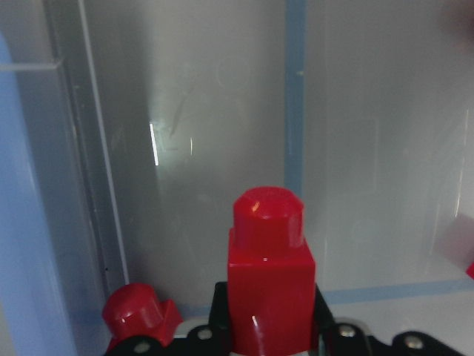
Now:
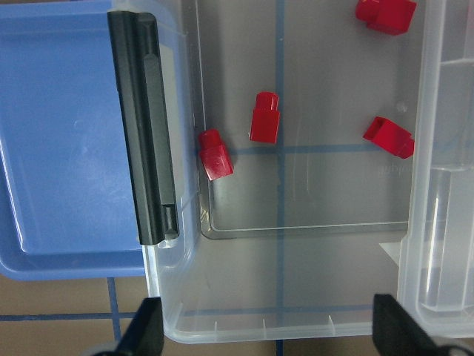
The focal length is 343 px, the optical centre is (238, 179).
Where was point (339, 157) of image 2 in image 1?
[412, 306]
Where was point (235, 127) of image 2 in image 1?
[197, 263]
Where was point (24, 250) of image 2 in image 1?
out of view
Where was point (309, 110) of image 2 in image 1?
[356, 221]
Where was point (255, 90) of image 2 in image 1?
[238, 187]
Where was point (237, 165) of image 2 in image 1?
hidden
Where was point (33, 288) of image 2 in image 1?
out of view
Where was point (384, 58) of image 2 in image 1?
out of view
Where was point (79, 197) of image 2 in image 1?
out of view
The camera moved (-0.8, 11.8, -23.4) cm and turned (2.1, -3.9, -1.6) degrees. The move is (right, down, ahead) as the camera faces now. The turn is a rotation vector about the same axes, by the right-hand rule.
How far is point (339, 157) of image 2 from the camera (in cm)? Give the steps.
Same point in image 1: (412, 306)
Lens distortion: small
Without the rotation = (412, 306) rotated by (-2.1, 3.9, 1.6) degrees = (441, 331)
Shift in y = 331 - 157 = 174 px
Pixels from centre = 331 - 179 = 152 px
Depth = (focal length * move down - pixels from centre * move ahead) / shift = (343 * 11.8 - 152 * (-23.4)) / 174 = (4047.4 - (-3556.8)) / 174 = 7604.2 / 174 = 43.7 cm
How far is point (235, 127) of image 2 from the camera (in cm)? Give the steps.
Same point in image 1: (197, 263)
Lens distortion: small
Without the rotation = (197, 263) rotated by (-2.1, 3.9, 1.6) degrees = (218, 275)
Shift in y = 275 - 127 = 148 px
Pixels from centre = 275 - 179 = 96 px
Depth = (focal length * move down - pixels from centre * move ahead) / shift = (343 * 11.8 - 96 * (-23.4)) / 148 = (4047.4 - (-2246.4)) / 148 = 6293.8 / 148 = 42.5 cm
